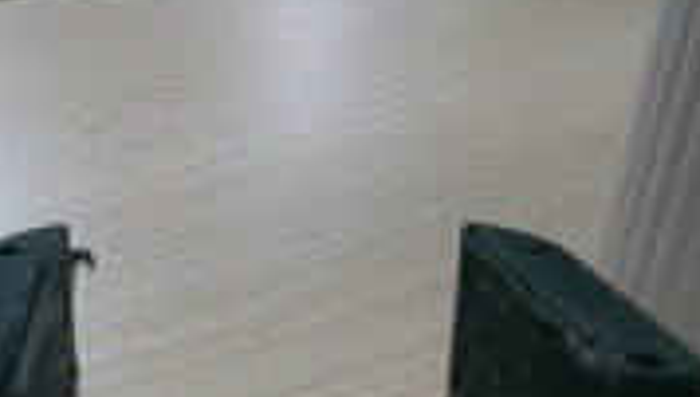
Who's closer to the camera, the spot at (21, 72) or the spot at (379, 343)? Answer: the spot at (379, 343)
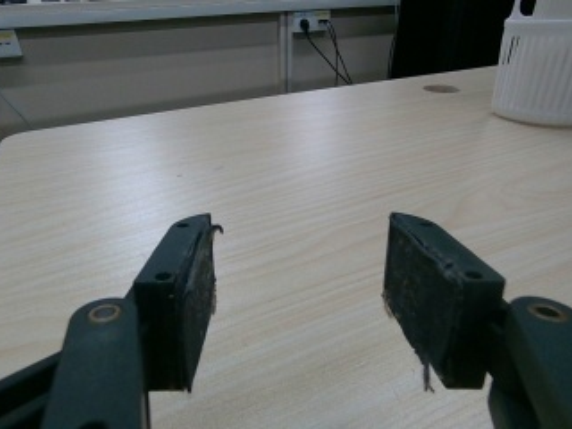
Who's closer to the camera, the spot at (301, 195) or the spot at (440, 333)? Answer: the spot at (440, 333)
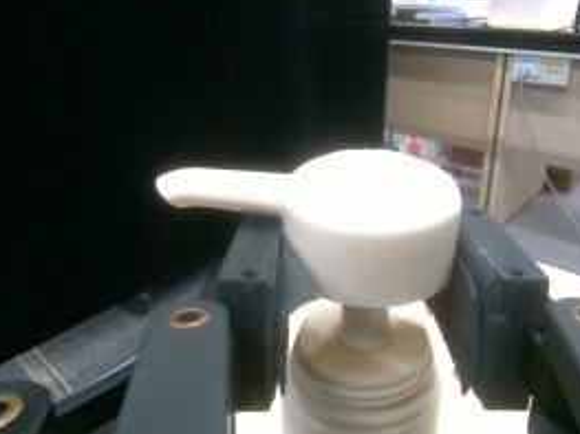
Who's closer to the camera, the spot at (173, 261) or the spot at (420, 109)? Answer: the spot at (173, 261)
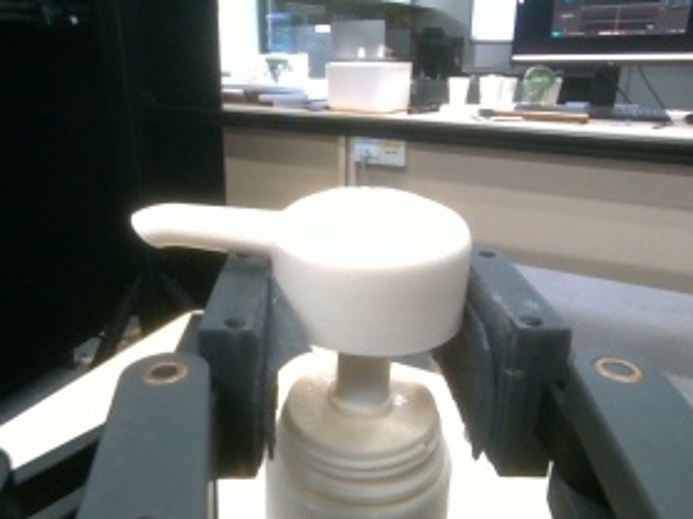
Who's closer to the camera, the spot at (309, 408) or the spot at (58, 244)? Answer: the spot at (309, 408)
